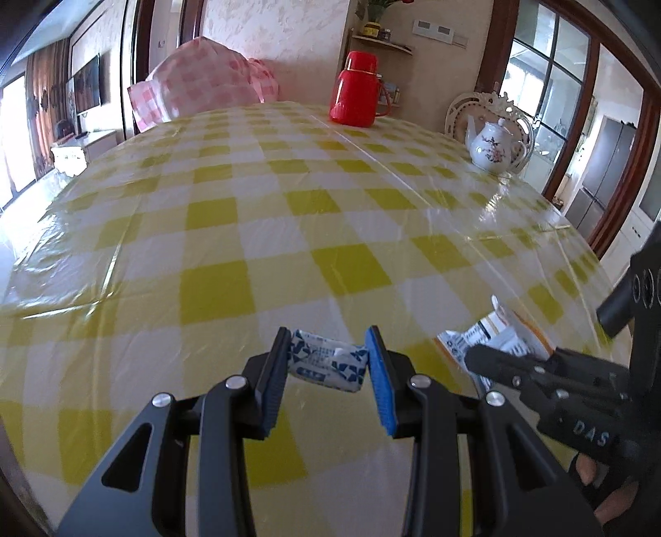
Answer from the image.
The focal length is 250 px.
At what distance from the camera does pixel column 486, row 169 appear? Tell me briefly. Somewhere near 22.9 in.
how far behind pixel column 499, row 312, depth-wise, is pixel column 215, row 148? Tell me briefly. Estimated 10.3 in.
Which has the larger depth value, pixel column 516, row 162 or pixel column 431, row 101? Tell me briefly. pixel column 431, row 101
